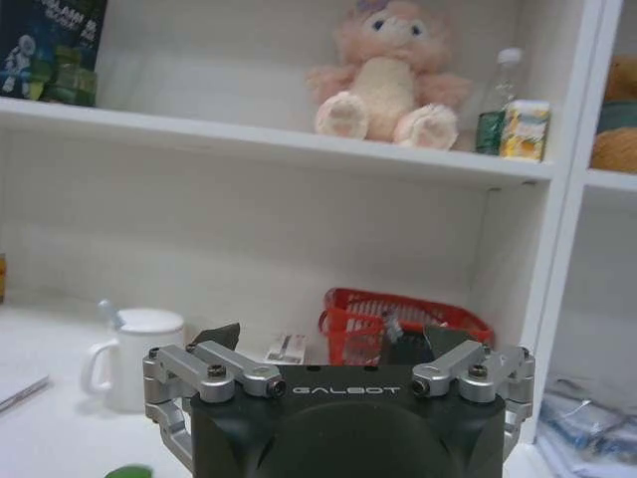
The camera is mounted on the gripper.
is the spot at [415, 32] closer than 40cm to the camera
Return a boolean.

false

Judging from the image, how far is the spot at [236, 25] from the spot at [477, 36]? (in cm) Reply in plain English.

Close to 43.6cm.

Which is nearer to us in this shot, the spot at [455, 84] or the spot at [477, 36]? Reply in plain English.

It's the spot at [455, 84].

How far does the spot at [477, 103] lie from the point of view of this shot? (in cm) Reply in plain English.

The depth is 67.6cm.

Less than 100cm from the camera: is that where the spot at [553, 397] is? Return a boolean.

true

